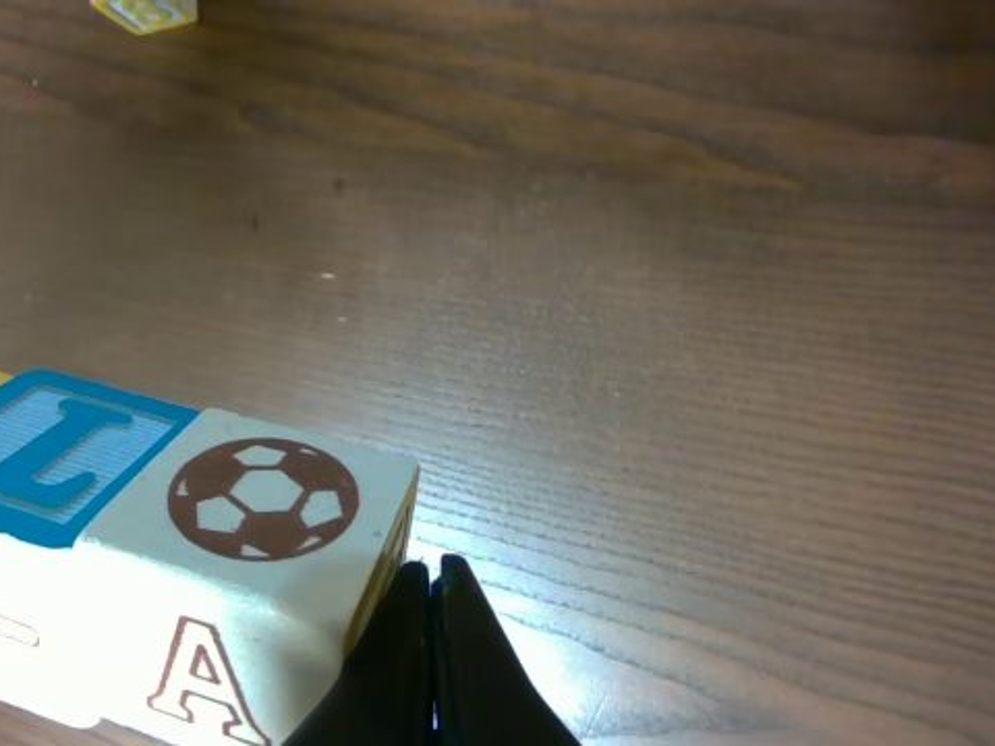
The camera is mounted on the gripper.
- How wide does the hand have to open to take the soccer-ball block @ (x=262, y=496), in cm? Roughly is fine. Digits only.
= 2
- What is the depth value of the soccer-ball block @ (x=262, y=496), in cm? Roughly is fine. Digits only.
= 9
